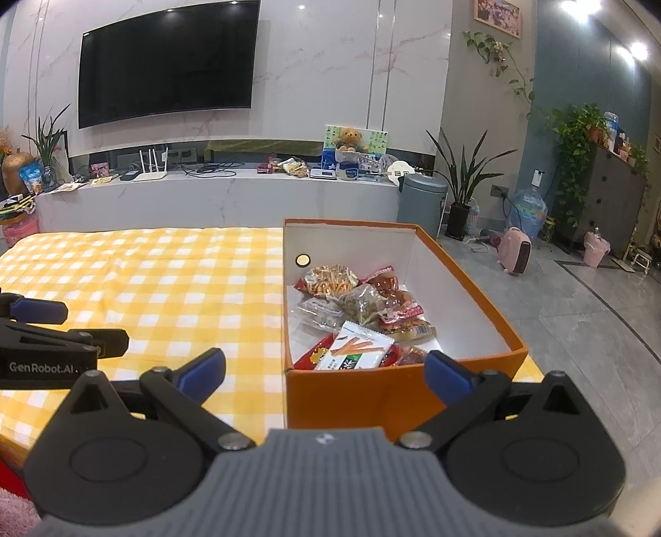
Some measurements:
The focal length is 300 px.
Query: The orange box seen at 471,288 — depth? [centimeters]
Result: 33.5 cm
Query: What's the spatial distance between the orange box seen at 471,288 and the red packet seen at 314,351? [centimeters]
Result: 19.5 cm
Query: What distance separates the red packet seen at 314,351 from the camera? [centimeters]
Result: 33.9 cm
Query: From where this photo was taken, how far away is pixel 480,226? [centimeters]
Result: 208.1 cm
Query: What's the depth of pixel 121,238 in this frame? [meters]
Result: 0.632 m
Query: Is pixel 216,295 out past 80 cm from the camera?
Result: nope
